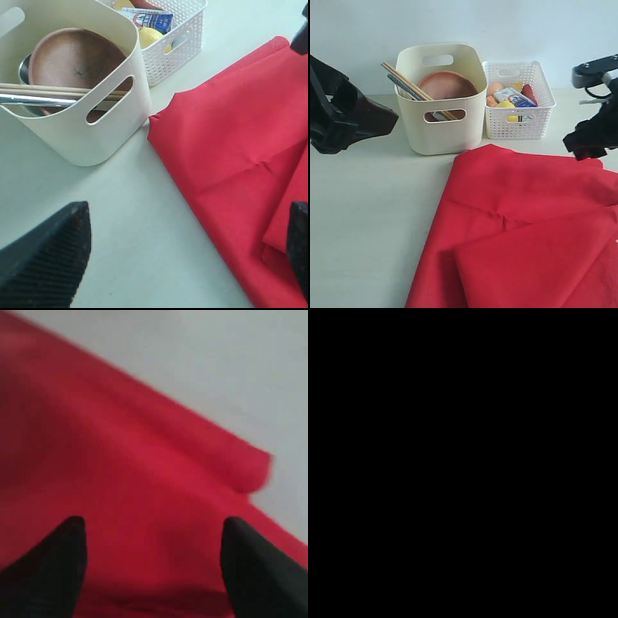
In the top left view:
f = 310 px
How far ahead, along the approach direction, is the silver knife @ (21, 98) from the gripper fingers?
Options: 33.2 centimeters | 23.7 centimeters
23.7 centimeters
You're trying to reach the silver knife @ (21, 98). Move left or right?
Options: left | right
left
